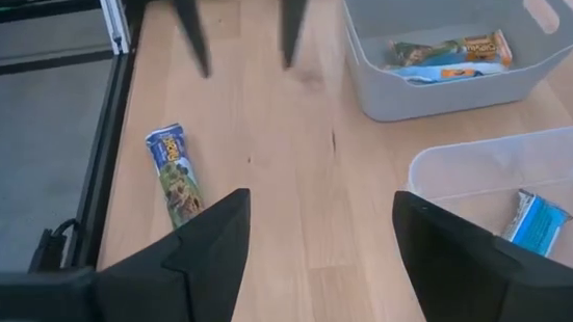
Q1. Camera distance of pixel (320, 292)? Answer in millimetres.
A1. I'd estimate 278 mm.

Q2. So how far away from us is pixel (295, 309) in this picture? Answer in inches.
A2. Roughly 10.8 in.

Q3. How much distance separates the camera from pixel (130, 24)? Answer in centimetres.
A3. Estimated at 46.3 cm.

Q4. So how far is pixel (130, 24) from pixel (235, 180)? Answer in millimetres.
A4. 295 mm

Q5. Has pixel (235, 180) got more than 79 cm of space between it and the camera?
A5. No.

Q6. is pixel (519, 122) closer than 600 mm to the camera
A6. Yes.

